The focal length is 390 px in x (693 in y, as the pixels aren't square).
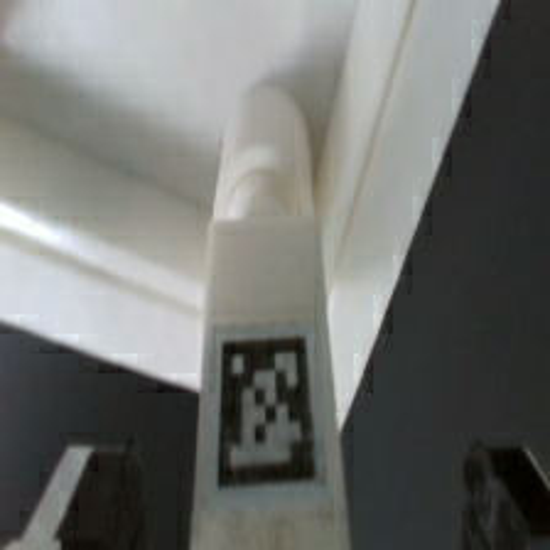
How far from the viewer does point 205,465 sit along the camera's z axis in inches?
3.17

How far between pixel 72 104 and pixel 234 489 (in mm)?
106

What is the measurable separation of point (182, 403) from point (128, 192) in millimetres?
74

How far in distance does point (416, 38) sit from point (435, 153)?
0.022m

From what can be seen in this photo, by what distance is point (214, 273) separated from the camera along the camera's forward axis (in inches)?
3.90

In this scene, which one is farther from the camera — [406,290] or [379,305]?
[406,290]

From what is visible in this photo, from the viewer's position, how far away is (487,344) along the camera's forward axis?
0.601 feet

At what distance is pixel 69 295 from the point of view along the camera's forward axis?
136mm

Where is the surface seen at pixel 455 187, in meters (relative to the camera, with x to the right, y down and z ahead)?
(0.070, -0.018, 0.154)

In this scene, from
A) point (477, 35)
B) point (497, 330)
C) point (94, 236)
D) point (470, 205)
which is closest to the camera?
point (477, 35)

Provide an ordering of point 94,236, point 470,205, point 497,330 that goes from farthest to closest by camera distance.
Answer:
point 497,330, point 470,205, point 94,236

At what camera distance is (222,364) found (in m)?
0.089

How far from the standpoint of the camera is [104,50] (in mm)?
132

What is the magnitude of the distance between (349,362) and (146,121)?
0.297ft

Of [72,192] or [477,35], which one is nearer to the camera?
[477,35]

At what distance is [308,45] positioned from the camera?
13.2 centimetres

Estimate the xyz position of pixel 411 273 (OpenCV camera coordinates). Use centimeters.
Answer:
(5.7, 0.1, 16.8)

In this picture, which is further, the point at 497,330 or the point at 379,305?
the point at 497,330

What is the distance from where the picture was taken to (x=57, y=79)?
0.135m

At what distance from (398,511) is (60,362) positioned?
18.7 centimetres

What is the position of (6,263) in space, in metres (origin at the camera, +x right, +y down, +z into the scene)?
(-0.092, -0.001, 0.131)

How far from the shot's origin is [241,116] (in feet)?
0.432

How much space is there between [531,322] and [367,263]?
9.9 cm
